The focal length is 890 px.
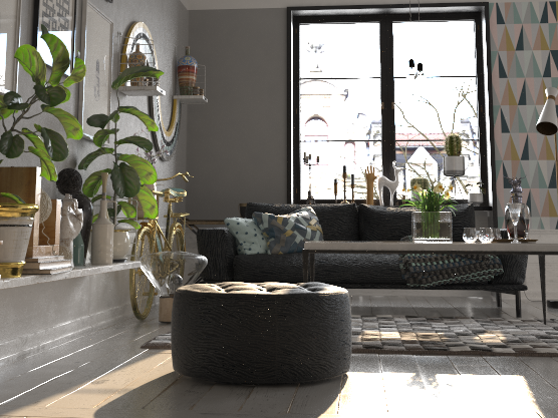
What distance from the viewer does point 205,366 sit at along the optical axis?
3432 mm

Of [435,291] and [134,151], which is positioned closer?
[134,151]

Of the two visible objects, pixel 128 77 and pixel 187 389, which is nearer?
pixel 187 389

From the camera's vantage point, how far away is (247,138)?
809cm

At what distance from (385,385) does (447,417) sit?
0.60m

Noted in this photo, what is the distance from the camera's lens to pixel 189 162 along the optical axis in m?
8.14

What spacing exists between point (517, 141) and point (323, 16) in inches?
82.9

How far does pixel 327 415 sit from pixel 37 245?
58.5 inches

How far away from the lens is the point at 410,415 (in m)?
2.91

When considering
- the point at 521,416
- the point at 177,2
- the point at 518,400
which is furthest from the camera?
the point at 177,2

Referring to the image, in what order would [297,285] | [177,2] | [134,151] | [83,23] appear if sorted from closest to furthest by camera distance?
[297,285], [83,23], [134,151], [177,2]

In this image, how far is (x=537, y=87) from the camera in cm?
788

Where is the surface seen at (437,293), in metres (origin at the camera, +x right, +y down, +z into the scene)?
(1.41, 0.74, 8.17)

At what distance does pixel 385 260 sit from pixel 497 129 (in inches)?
87.3

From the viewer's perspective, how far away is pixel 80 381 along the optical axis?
3.50m

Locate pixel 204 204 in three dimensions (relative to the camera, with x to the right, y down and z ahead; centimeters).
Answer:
(-68, -4, 811)

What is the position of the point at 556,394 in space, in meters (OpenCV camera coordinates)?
(0.98, 0.65, 3.31)

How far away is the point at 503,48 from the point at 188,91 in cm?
285

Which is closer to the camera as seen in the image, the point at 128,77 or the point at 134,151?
the point at 128,77

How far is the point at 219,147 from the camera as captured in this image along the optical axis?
319 inches

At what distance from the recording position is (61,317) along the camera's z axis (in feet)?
15.8

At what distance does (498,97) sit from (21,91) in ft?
16.2

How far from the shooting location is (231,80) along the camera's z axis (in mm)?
8122
